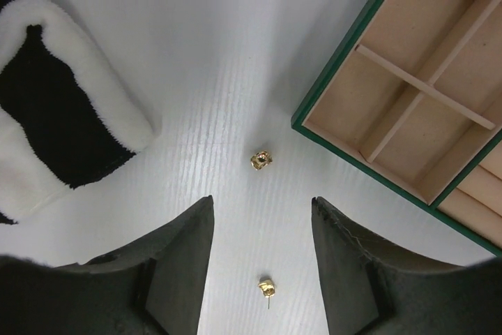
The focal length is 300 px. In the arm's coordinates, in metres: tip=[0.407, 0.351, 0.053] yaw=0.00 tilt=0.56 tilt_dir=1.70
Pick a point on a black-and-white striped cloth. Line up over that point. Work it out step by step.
Black-and-white striped cloth: at (60, 127)
Where the gripper would land: (267, 175)
Gap right in the image ≈ -0.118 m
Gap up in the image ≈ 0.031 m
Image right, in the arm's axes = (cos(yaw), sin(yaw)) = (cos(0.00), sin(0.00)) = (1.000, 0.000)
Image up, in the arm's axes = (-sin(yaw), cos(yaw)) = (0.000, 1.000)
Move = gap right × image right + gap up × image up = -0.118 × (1.000, 0.000) + 0.031 × (0.000, 1.000) = (-0.118, 0.031) m
Target = tip + move = (0.407, 0.351) + (-0.118, 0.031) = (0.289, 0.382) m
Length of the move = √((-0.118)² + 0.031²) = 0.122 m
Lined up to begin with (within 0.02 m)? 0.122 ≥ 0.02, so no
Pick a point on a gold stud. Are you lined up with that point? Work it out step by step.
Gold stud: at (261, 160)
Where the gripper would land: (267, 175)
Gap right in the image ≈ -0.003 m
Gap up in the image ≈ 0.011 m
Image right, in the arm's axes = (cos(yaw), sin(yaw)) = (cos(0.00), sin(0.00)) = (1.000, 0.000)
Image up, in the arm's axes = (-sin(yaw), cos(yaw)) = (0.000, 1.000)
Move = gap right × image right + gap up × image up = -0.003 × (1.000, 0.000) + 0.011 × (0.000, 1.000) = (-0.003, 0.011) m
Target = tip + move = (0.407, 0.351) + (-0.003, 0.011) = (0.404, 0.362) m
Length of the move = √((-0.003)² + 0.011²) = 0.011 m
Lined up (within 0.02 m)? 0.011 < 0.02, so yes
